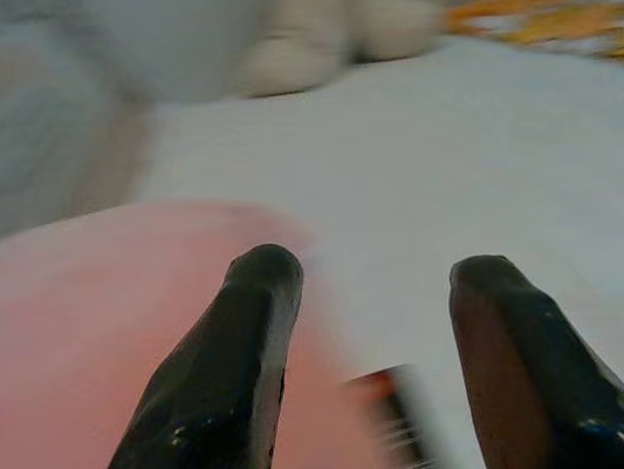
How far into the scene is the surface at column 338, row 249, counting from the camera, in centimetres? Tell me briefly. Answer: From the viewpoint of this photo, the surface at column 338, row 249 is 46.7 centimetres away.
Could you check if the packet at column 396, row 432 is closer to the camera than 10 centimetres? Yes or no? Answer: No.
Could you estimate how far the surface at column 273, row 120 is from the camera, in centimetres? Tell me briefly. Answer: From the lens, the surface at column 273, row 120 is about 88.1 centimetres away.
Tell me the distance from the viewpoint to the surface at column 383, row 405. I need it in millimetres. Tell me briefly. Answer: The depth of the surface at column 383, row 405 is 288 millimetres.
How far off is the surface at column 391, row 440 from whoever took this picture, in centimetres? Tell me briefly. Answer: The distance from the camera to the surface at column 391, row 440 is 26.8 centimetres.
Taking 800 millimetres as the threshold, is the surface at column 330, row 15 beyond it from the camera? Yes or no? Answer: Yes.
